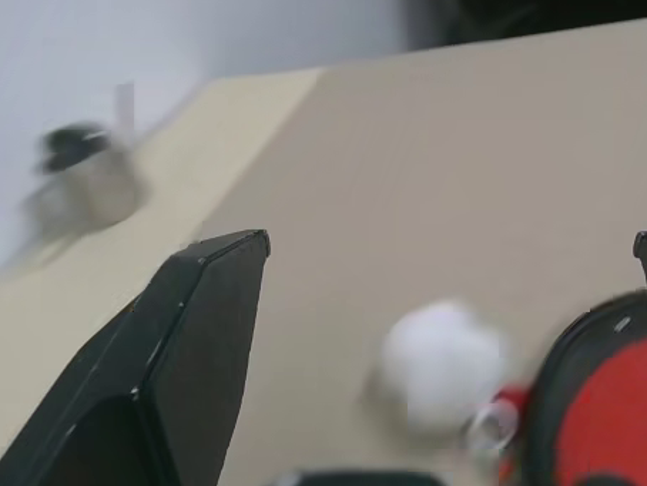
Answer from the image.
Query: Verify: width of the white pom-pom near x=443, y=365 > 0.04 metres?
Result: Yes.
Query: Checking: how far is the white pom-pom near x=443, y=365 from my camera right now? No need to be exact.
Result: 0.27 metres.
